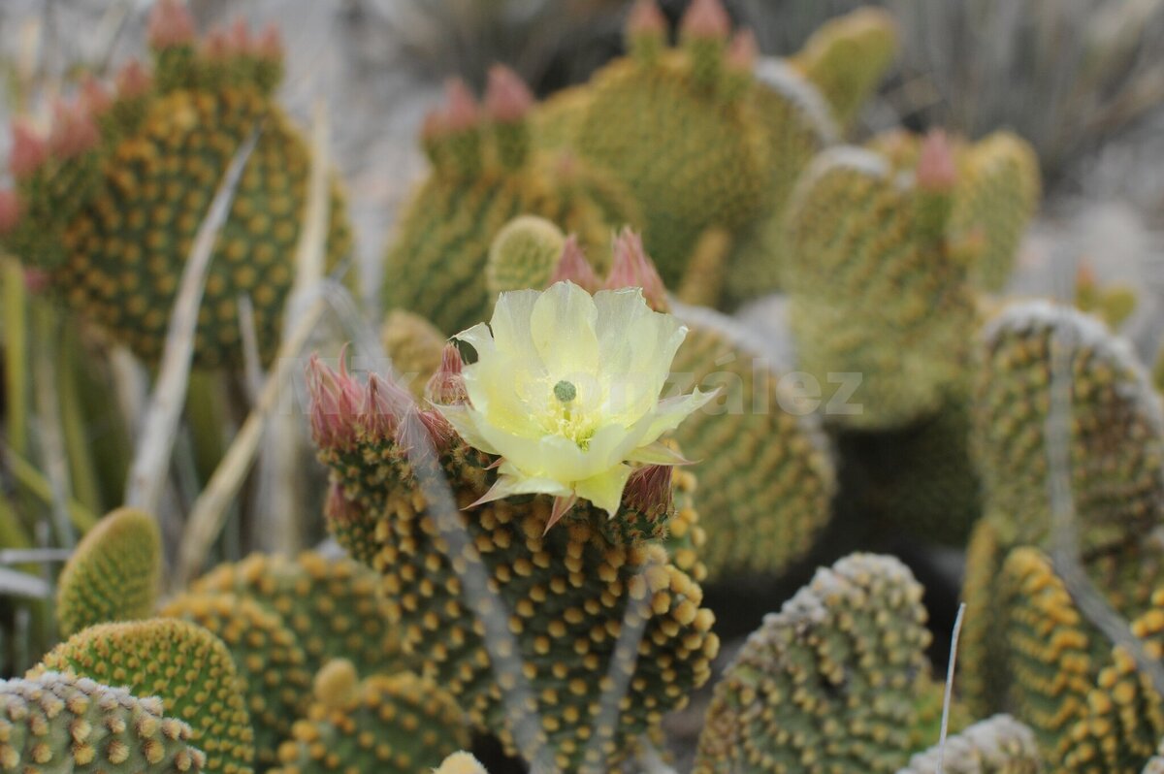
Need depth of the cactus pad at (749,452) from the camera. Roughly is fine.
Its depth is about 0.53m.
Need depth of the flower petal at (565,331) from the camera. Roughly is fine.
Its depth is about 0.35m.
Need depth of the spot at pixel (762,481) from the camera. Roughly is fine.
Its depth is about 0.53m.
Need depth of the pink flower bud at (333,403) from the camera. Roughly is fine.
Its depth is about 0.37m.
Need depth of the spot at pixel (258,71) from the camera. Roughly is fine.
Its depth is about 0.56m.
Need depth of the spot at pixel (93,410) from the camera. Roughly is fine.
Its depth is about 0.66m.
